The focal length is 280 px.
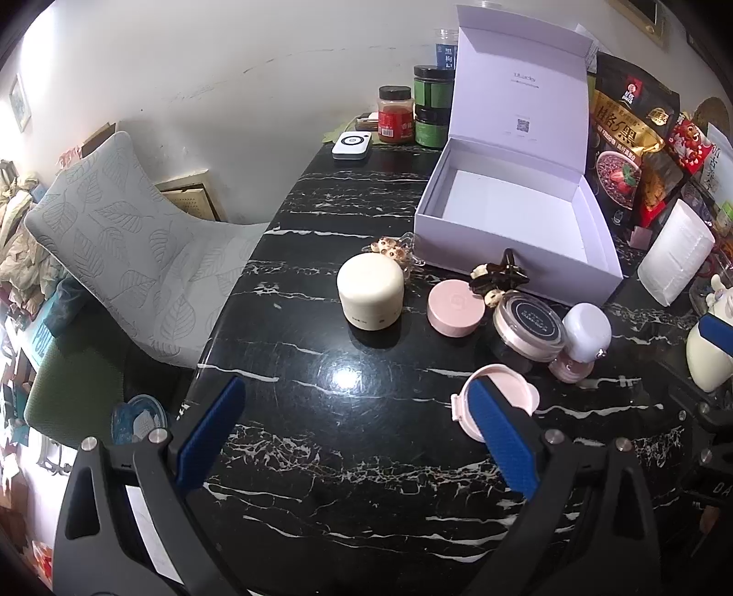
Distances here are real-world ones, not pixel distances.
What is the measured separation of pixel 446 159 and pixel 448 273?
197 mm

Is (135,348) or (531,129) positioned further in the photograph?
(135,348)

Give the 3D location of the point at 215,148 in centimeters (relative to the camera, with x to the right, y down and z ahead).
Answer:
(-41.9, -42.9, 67.5)

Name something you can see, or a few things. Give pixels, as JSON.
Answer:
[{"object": "compact", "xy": [513, 394]}]

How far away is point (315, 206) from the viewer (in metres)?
0.37

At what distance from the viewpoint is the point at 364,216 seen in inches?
13.58

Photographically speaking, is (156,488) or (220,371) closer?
(156,488)

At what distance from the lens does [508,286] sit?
220mm

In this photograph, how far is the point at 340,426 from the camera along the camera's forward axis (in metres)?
0.20

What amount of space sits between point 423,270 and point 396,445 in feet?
0.56

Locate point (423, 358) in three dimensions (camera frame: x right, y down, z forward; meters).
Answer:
(0.054, 0.053, 0.224)

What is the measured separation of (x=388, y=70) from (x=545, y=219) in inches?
17.57

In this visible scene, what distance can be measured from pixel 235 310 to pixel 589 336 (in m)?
0.33

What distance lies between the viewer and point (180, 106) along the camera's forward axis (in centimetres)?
56.1

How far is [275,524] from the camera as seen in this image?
5.85 inches

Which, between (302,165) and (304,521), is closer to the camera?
(304,521)

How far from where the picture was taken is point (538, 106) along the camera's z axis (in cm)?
28.6

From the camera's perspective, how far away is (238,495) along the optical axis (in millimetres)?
162
